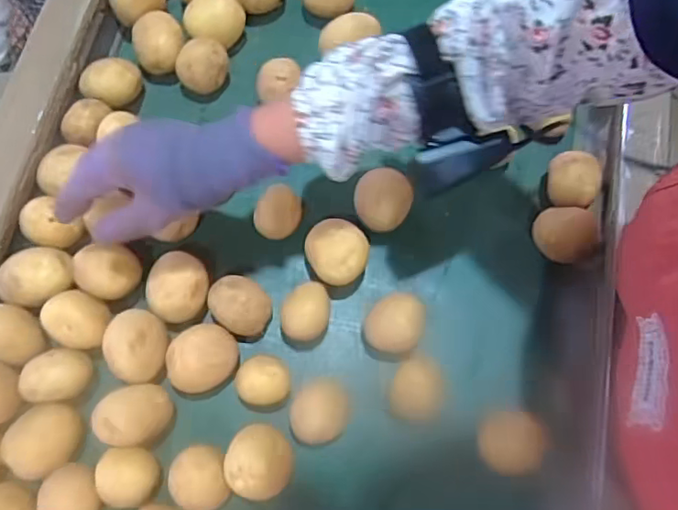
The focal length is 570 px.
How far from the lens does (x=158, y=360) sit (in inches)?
17.82

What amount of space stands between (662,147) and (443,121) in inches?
10.59

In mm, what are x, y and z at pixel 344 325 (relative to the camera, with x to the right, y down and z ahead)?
(5, 64, 519)

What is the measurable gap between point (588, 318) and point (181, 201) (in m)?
0.36

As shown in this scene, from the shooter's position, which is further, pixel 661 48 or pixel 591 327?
pixel 591 327

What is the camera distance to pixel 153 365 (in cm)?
45.1

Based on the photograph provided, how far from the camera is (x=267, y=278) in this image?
1.682 feet

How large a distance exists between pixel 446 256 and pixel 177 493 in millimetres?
299

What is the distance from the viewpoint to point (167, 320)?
470 mm

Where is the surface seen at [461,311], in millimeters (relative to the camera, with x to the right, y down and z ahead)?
(113, 52, 526)

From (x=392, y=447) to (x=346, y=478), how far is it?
0.156 feet

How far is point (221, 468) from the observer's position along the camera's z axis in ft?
1.40

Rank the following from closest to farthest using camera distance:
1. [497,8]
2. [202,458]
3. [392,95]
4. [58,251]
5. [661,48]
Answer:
[661,48]
[497,8]
[392,95]
[202,458]
[58,251]

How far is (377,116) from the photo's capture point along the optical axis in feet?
1.24

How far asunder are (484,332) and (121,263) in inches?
12.82

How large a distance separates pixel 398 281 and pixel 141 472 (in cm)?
26.6

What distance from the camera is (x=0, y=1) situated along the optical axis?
1.752ft

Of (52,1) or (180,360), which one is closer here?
(180,360)

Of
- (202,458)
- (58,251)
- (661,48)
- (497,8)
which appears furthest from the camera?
(58,251)

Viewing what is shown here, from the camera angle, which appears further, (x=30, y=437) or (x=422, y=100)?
(x=30, y=437)

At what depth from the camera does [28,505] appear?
16.82 inches

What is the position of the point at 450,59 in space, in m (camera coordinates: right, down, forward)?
(0.071, -0.124, 0.361)

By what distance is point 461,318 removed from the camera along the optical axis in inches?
20.74
